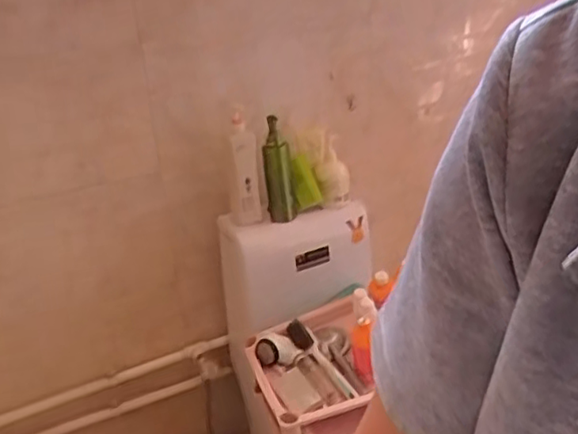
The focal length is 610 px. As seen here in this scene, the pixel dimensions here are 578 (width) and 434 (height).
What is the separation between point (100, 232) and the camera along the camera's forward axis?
4.716ft

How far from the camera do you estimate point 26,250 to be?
53.04 inches

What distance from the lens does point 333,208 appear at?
1.43 m

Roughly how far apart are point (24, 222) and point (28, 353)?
0.33 m

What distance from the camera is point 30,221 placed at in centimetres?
131.7

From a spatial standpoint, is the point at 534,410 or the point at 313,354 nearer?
the point at 534,410

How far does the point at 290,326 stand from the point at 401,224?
771 mm

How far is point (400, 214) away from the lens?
74.61 inches

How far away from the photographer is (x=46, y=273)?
1409mm

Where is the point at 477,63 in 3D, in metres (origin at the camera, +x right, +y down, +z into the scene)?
(0.647, -0.528, 2.103)

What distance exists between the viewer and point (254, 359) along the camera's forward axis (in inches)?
47.21

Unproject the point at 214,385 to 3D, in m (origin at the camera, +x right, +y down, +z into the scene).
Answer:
(-0.194, 0.442, 1.603)

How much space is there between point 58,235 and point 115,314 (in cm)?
25.0

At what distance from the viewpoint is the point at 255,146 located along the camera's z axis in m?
1.37

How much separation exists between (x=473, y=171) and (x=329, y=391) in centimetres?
92.9

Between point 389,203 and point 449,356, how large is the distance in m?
1.55

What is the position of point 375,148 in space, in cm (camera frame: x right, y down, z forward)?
(23.8, -18.8, 167.8)

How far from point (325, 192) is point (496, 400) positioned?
116.1cm

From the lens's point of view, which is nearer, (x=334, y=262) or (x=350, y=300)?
(x=350, y=300)

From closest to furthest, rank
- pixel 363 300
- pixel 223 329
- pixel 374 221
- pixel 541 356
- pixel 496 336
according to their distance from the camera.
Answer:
pixel 541 356 → pixel 496 336 → pixel 363 300 → pixel 223 329 → pixel 374 221

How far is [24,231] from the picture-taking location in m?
1.32

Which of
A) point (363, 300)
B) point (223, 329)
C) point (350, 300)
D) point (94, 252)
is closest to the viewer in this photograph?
point (363, 300)
